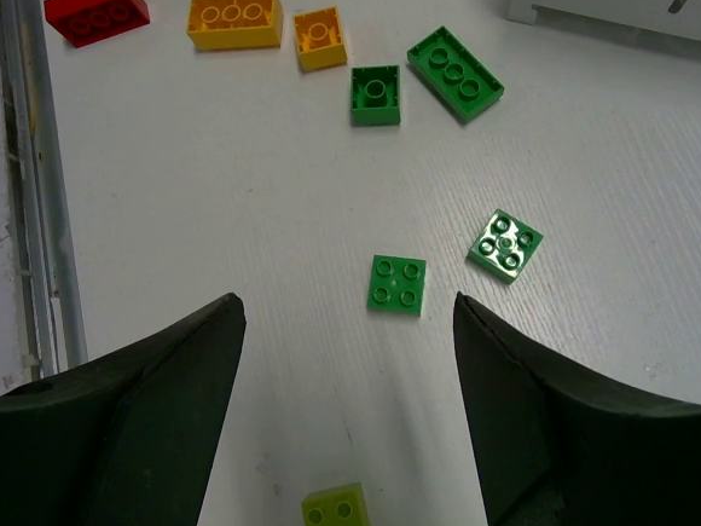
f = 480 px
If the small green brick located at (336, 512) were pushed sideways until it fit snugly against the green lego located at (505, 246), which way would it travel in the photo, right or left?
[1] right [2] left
1

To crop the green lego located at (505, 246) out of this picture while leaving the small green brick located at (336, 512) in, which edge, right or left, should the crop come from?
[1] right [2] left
1

